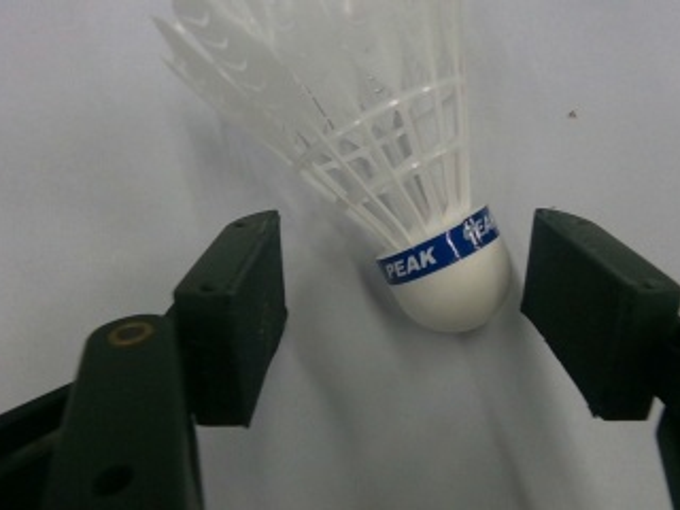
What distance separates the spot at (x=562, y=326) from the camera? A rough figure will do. Estimated at 0.08 m.
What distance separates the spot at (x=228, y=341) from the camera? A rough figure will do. Estimated at 0.07 m.
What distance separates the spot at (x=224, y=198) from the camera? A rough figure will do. Estimated at 0.12 m.
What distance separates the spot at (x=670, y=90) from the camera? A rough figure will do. Estimated at 0.12 m.
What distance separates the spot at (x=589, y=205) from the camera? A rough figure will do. Estimated at 0.12 m.
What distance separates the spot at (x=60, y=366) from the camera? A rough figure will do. Estimated at 0.11 m.
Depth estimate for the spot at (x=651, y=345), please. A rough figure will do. Roughly 0.06 m from the viewpoint.
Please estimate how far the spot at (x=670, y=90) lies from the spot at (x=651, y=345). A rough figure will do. Around 0.10 m.
